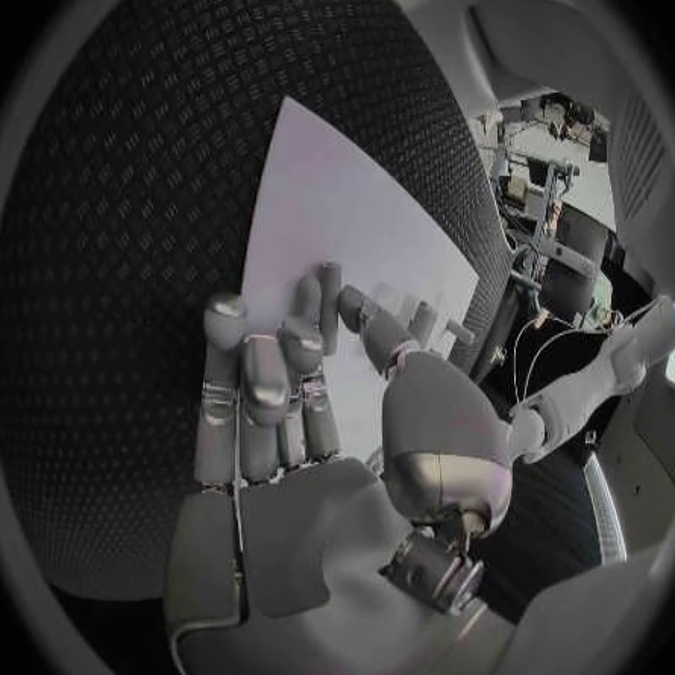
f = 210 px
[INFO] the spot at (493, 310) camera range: 20.7 in
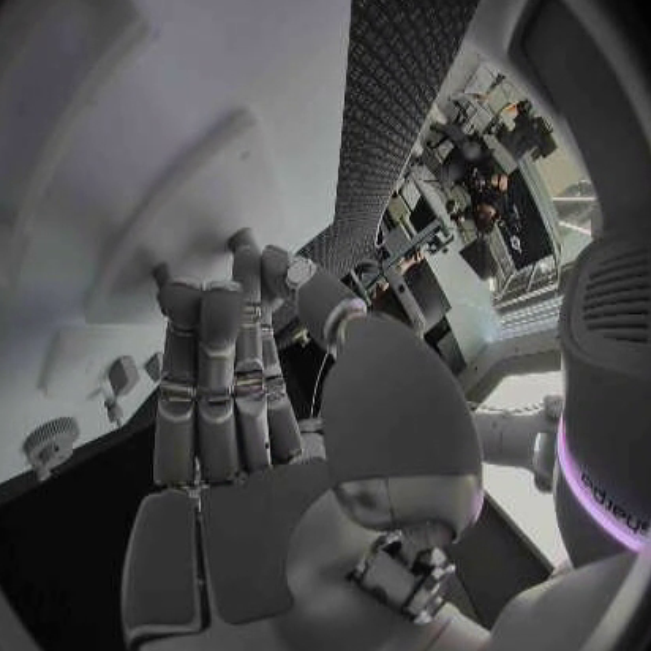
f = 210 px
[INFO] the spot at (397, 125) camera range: 5.7 in
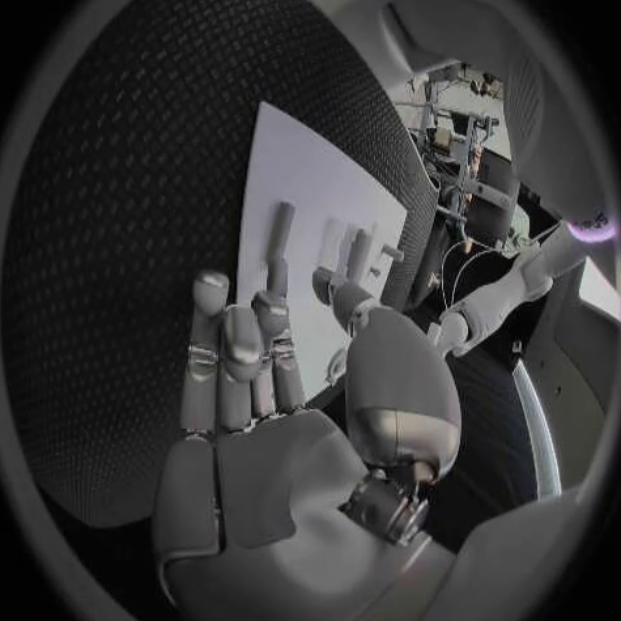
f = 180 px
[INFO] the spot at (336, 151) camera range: 6.5 in
